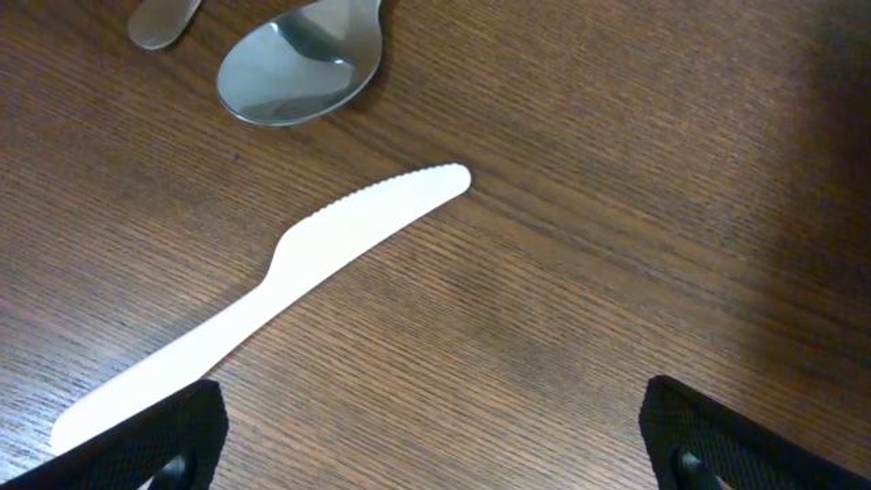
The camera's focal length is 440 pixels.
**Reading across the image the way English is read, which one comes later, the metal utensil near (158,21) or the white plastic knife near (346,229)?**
the white plastic knife

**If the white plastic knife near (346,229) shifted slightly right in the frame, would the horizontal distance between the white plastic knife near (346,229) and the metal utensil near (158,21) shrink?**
no

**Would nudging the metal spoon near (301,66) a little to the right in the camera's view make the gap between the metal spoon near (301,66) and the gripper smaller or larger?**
smaller

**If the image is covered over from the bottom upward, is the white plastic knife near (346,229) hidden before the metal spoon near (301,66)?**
yes

